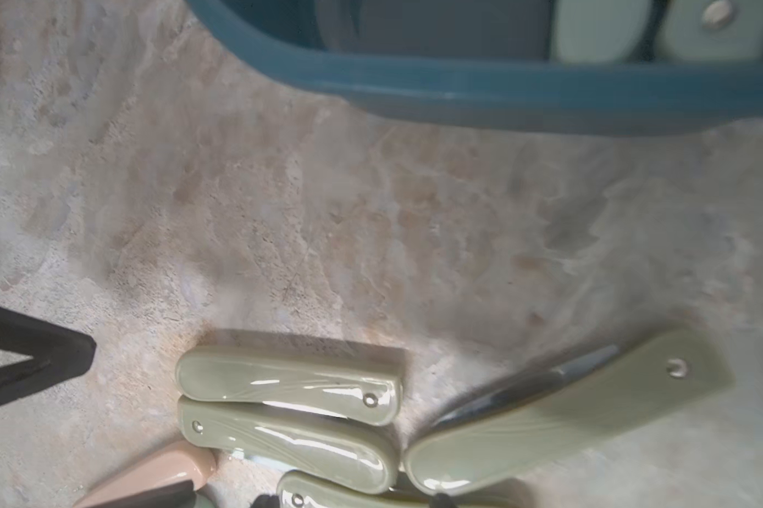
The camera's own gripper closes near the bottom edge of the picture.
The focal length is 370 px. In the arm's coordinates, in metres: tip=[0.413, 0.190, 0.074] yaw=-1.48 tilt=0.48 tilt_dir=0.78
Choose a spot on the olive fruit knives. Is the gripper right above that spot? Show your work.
Olive fruit knives: at (286, 390)
Spot straight below the gripper: (395, 423)
Error right in the image: about -0.047 m
Error up in the image: about 0.007 m
Image right, in the arm's axes = (cos(yaw), sin(yaw)) = (cos(-1.48), sin(-1.48)) = (0.091, -0.996)
Image up, in the arm's axes = (-sin(yaw), cos(yaw)) = (0.996, 0.091)
Move = error right * image right + error up * image up = -0.047 * (0.091, -0.996) + 0.007 * (0.996, 0.091) = (0.003, 0.047) m
Target = tip + move = (0.413, 0.190) + (0.003, 0.047) = (0.416, 0.237) m
Distance to move = sqrt(0.003^2 + 0.047^2) = 0.047 m
Lined up (within 0.02 m)? 0.047 >= 0.02, so no
